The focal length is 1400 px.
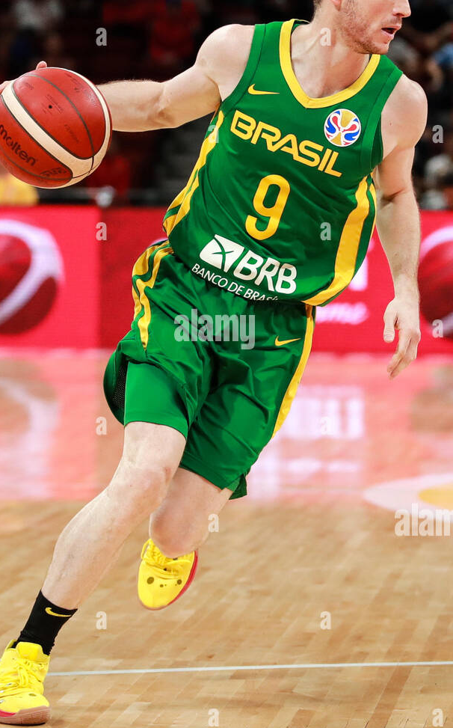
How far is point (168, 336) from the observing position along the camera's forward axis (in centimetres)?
424

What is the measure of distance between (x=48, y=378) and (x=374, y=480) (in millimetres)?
4138

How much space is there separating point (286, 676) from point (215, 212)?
5.11ft

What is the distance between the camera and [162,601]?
4.76 meters

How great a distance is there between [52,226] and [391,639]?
7647 mm

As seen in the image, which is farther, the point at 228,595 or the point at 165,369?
the point at 228,595

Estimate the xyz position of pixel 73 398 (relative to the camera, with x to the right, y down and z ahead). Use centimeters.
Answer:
(-114, 26, 1047)

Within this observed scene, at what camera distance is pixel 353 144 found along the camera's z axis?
13.8ft

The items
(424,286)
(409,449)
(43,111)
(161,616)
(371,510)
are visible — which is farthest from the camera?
(424,286)

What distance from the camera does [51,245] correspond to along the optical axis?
1213 centimetres

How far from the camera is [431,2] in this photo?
14645 mm

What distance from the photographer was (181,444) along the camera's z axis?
4.05m

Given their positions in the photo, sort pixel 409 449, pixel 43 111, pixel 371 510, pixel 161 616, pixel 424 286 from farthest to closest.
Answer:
pixel 424 286, pixel 409 449, pixel 371 510, pixel 161 616, pixel 43 111

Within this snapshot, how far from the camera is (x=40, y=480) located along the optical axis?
7.84m

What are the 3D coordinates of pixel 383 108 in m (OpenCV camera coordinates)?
(0.48, -0.77, 4.25)

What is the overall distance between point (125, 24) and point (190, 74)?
1176cm

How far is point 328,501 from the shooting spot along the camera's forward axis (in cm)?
741

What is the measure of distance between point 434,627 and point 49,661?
1485mm

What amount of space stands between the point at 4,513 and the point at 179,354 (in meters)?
3.14

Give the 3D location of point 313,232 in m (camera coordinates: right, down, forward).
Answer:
(0.27, -0.40, 4.28)

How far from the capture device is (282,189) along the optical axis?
167 inches

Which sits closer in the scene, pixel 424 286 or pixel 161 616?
pixel 161 616
